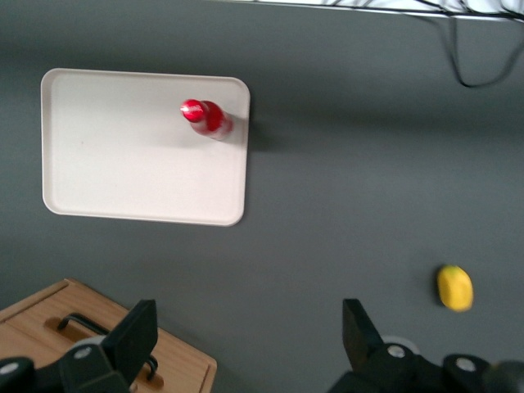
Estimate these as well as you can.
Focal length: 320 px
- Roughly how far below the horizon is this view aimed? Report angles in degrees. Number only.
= 84
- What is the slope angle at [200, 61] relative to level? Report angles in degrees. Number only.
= 0
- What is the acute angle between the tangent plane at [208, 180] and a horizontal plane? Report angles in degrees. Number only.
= 1
